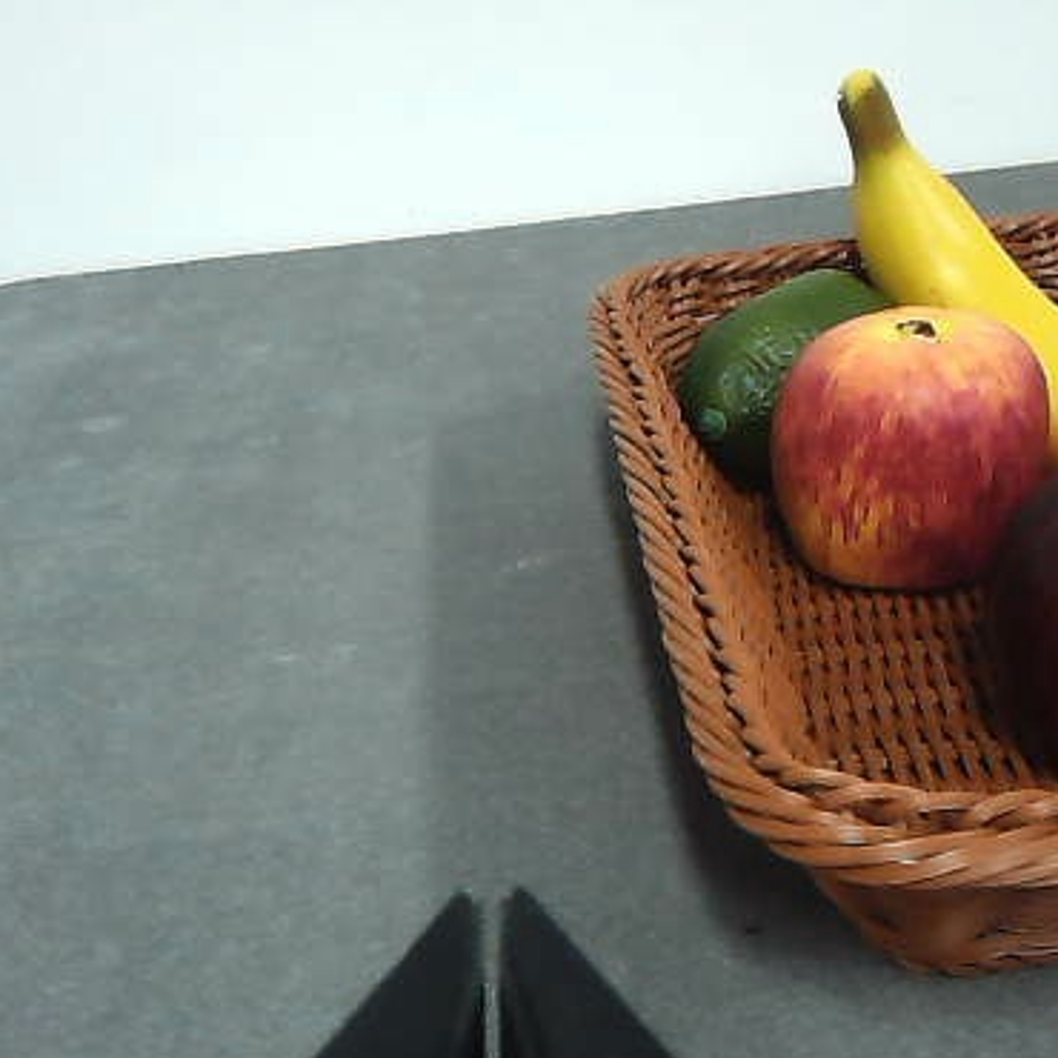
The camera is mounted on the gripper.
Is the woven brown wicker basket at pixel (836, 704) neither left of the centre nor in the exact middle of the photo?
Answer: Yes.
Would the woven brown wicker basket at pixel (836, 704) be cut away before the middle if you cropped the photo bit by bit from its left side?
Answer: No.
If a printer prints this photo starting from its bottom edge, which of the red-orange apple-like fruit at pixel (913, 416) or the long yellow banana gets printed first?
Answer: The red-orange apple-like fruit.
